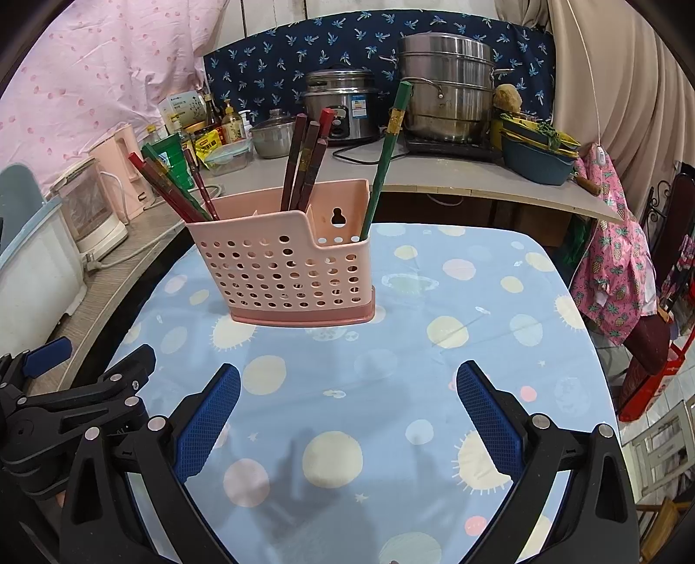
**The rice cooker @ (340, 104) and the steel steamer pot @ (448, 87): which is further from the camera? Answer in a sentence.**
In this photo, of the rice cooker @ (340, 104) and the steel steamer pot @ (448, 87), the more distant one is the rice cooker.

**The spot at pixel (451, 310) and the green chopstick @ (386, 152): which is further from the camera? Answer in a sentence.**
In this photo, of the spot at pixel (451, 310) and the green chopstick @ (386, 152), the more distant one is the spot at pixel (451, 310).

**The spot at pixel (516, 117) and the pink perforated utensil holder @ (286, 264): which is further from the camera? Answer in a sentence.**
In this photo, of the spot at pixel (516, 117) and the pink perforated utensil holder @ (286, 264), the more distant one is the spot at pixel (516, 117).

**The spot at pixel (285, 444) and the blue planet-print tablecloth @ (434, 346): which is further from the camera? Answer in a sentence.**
In this photo, of the spot at pixel (285, 444) and the blue planet-print tablecloth @ (434, 346), the more distant one is the blue planet-print tablecloth @ (434, 346).

